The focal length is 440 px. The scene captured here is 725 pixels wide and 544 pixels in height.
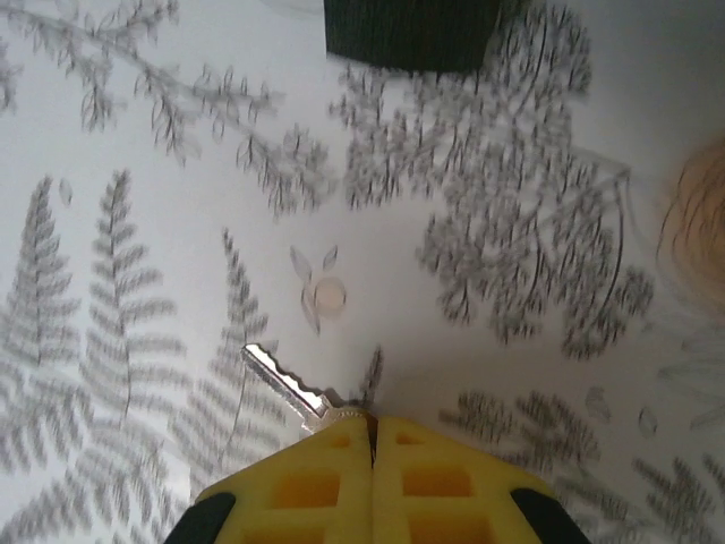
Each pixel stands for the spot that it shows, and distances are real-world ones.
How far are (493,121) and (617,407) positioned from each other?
0.07 meters

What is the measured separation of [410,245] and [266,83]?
0.05 m

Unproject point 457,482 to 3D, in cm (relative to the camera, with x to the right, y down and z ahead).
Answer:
(1.5, 3.4, 7.1)

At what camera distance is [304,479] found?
0.232 feet

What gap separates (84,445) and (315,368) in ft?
0.20

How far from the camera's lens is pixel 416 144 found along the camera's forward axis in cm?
9.5

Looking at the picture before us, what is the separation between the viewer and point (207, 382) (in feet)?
0.33

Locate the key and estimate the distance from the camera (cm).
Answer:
(289, 387), 10.0 cm

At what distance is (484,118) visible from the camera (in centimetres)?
9.4

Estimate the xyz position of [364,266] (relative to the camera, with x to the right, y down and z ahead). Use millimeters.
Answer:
(0, -1, 97)

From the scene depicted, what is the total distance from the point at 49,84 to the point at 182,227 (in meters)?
0.05

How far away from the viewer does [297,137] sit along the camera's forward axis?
0.321ft

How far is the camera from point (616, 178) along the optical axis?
91 mm

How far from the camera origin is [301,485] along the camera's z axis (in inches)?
2.80

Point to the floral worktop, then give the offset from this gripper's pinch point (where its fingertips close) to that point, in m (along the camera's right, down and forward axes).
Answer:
(137, 227), offset (-0.054, -0.046, 0.009)

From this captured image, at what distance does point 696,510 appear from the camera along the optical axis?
3.60 inches
